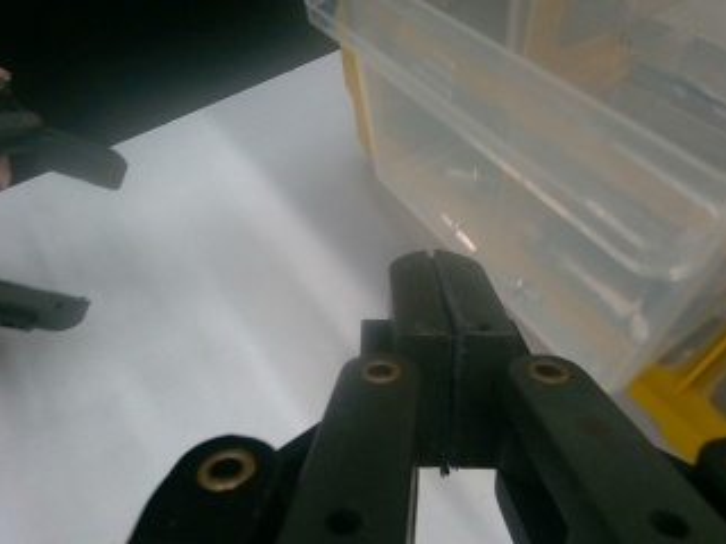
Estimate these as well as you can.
(1) How far back from the lens is the point at x=402, y=248? Use mm. A rough figure will do.
Solution: 319
(2) Can you tell me whether the point at x=125, y=343 or the point at x=486, y=411 is closer to the camera?
Solution: point at x=486, y=411
(3) Relative to the camera, is the point at x=57, y=318 nearer than the point at x=532, y=434? Answer yes or no.
Solution: No
(4) In this picture, how far from the camera is the point at x=345, y=397? Use mm. A rough figure will do.
Solution: 68
(5) Quick one: depth of the point at x=203, y=191? Use mm. A rough figure will do.
Solution: 368
(6) Please give distance of the point at x=345, y=397 from the point at x=486, y=411. Use mm. A rough figure will do.
Solution: 27
